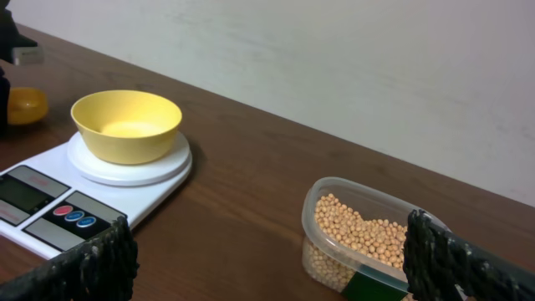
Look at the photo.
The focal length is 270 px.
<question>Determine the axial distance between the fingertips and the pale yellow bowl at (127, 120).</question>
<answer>Approximately 26.6 centimetres</answer>
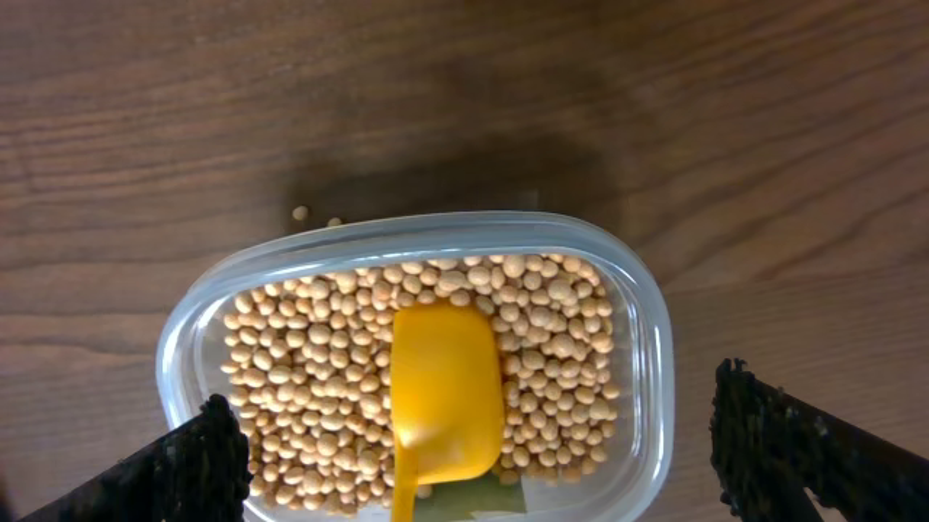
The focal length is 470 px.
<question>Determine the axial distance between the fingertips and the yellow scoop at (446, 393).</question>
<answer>Approximately 5.1 centimetres</answer>
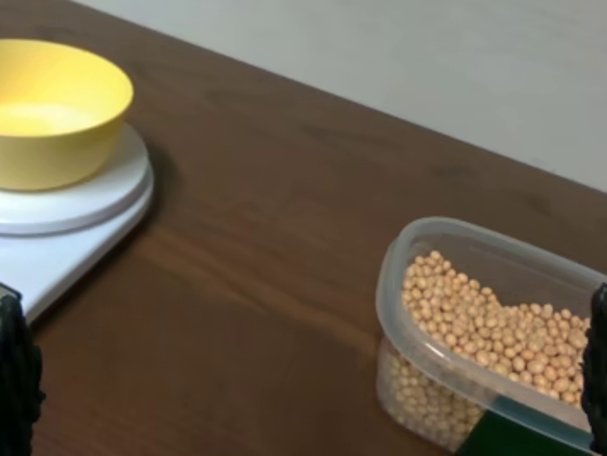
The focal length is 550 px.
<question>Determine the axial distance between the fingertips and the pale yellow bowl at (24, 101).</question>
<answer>Approximately 26.7 centimetres</answer>
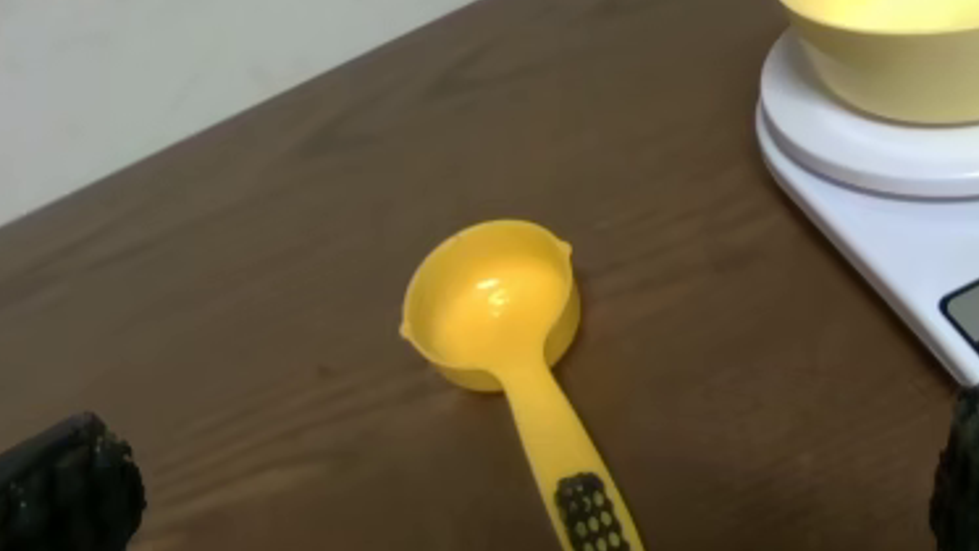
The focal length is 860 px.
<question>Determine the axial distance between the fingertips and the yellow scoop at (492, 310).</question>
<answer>Approximately 18.9 centimetres</answer>
